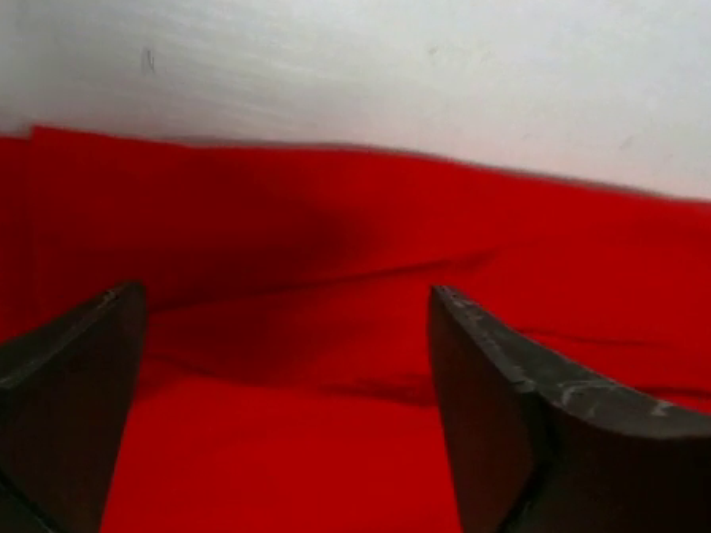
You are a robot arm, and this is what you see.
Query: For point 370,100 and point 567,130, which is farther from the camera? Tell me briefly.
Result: Probably point 567,130.
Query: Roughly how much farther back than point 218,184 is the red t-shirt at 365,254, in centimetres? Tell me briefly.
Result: Estimated 2.8 cm.
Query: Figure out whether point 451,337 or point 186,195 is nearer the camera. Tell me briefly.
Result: Point 451,337, by the look of it.
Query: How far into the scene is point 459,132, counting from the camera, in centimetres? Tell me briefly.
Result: Around 19.3 cm.
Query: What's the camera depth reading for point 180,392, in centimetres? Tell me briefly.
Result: Close to 20.3 cm.
